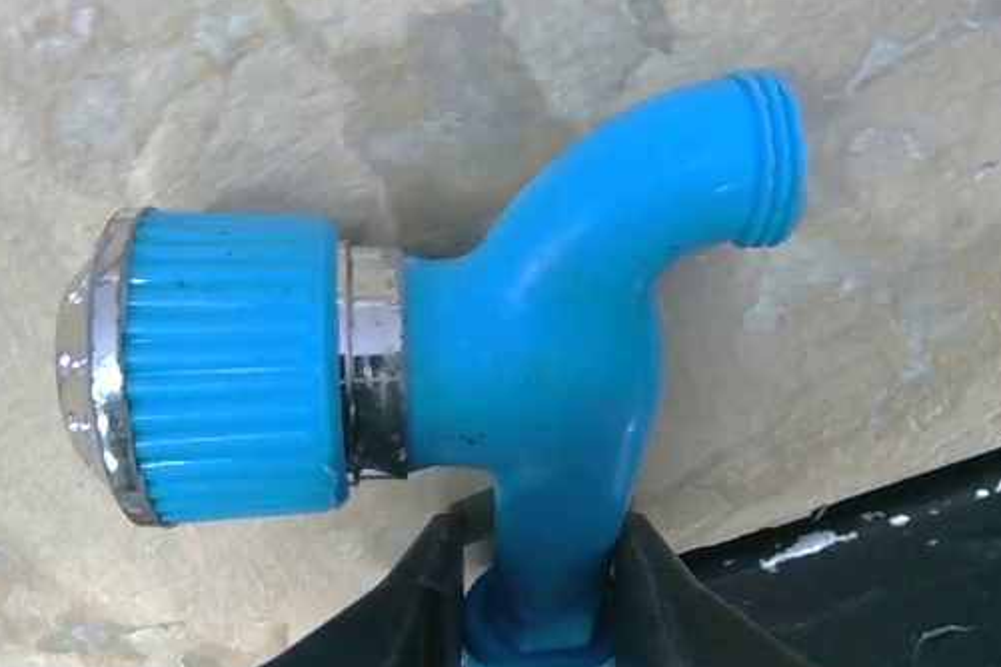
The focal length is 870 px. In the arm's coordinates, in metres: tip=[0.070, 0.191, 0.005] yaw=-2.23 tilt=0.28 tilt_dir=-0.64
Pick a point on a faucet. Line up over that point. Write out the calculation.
Faucet: pixel (290, 362)
Where the gripper would land: (542, 534)
Gap right in the image ≈ -0.028 m
Gap up in the image ≈ 0.049 m
Image right, in the arm's axes = (cos(yaw), sin(yaw)) = (cos(-2.23), sin(-2.23)) = (-0.612, -0.790)
Image up, in the arm's axes = (-sin(yaw), cos(yaw)) = (0.790, -0.612)
Move = gap right × image right + gap up × image up = -0.028 × (-0.612, -0.790) + 0.049 × (0.790, -0.612) = (0.056, -0.008) m
New position = tip + move = (0.070, 0.191) + (0.056, -0.008) = (0.126, 0.183) m
Length of the move = √(0.056² + (-0.008)²) = 0.057 m
Lined up already (within 0.02 m)? 0.057 ≥ 0.02, so no
